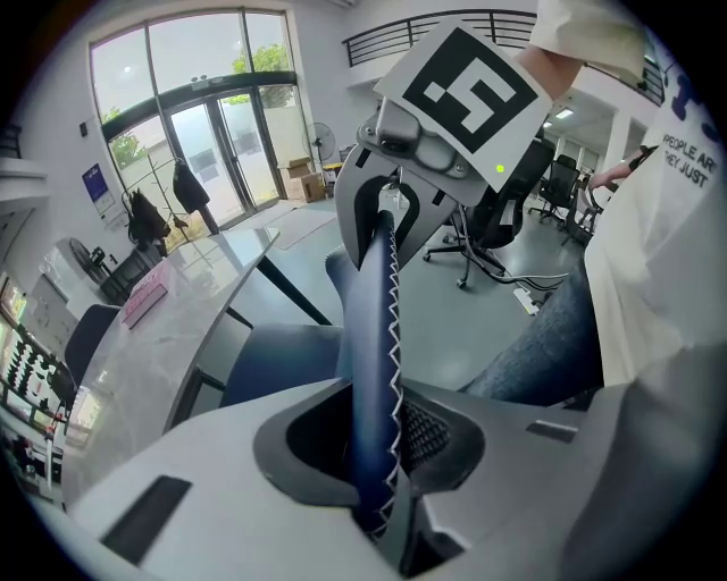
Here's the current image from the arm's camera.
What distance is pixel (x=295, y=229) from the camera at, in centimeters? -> 214.1 cm
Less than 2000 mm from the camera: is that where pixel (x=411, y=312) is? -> yes
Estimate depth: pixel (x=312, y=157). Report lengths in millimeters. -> 3135 mm
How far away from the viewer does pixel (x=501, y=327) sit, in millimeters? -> 920 mm
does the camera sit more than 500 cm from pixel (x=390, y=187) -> no
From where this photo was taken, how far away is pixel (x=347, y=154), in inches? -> 126.6 in
